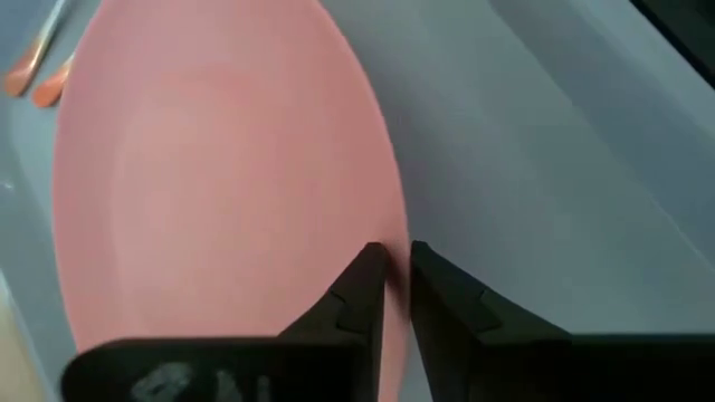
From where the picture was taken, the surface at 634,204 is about 4 inches away.
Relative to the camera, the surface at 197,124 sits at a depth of 7 inches.
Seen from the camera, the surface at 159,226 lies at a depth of 7 inches.
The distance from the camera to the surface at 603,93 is 4 inches.
